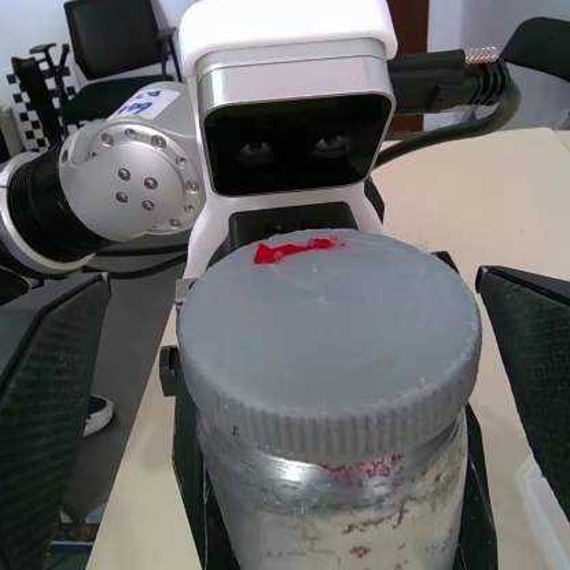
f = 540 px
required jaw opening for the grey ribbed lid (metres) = 0.042
